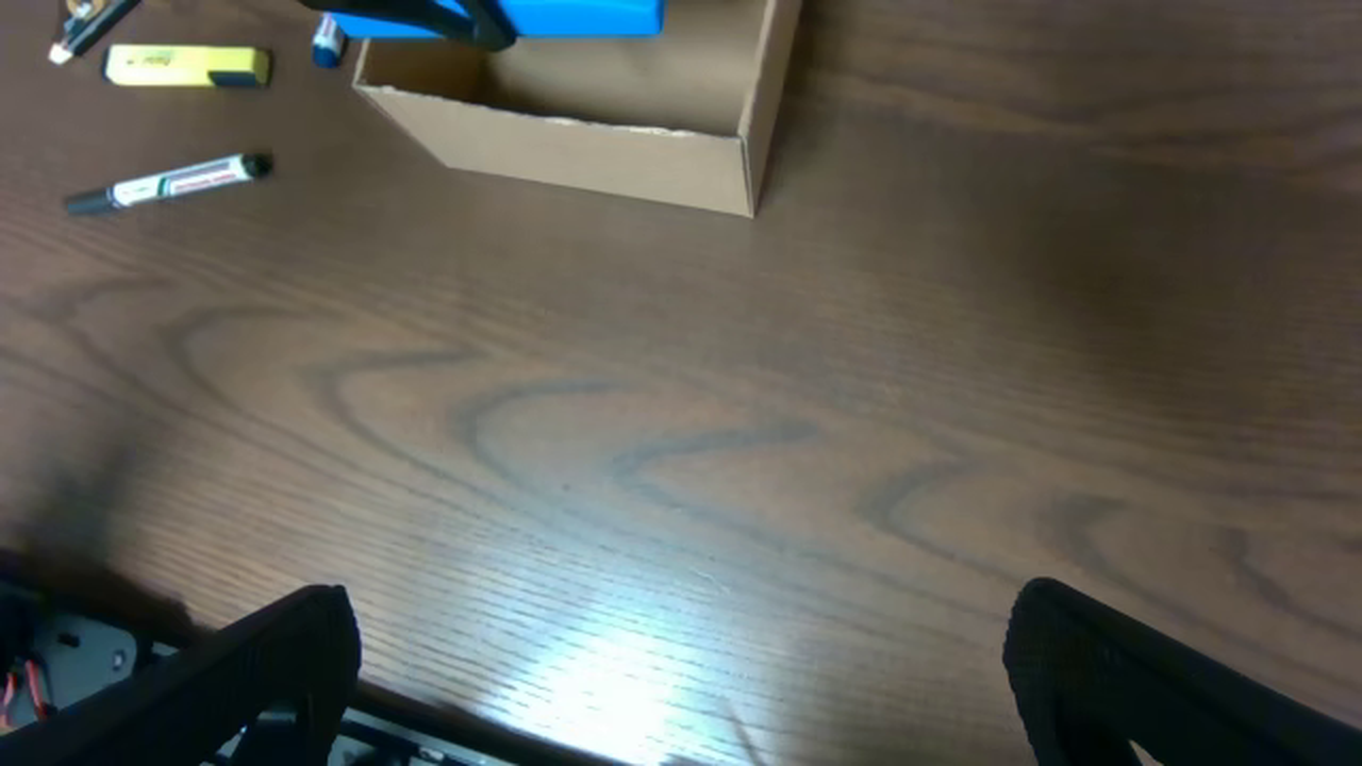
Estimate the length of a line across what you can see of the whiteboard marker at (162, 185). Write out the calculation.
Real size ≈ 14.1 cm
Edge pixels: (66, 207), (270, 161)
Size in the image = √((270 - 66)² + (207 - 161)²) = 209 px
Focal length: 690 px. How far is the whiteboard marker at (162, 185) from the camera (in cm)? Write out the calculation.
Distance from the camera = focal length × real size / size in the image = 690 × 14.1 / 209 = 46.6 cm
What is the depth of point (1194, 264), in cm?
35.6
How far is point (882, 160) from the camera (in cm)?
38.5
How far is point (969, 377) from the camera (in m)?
0.365
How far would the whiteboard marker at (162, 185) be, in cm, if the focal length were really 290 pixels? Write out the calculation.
Distance from the camera = focal length × real size / size in the image = 290 × 14.1 / 209 = 19.6 cm
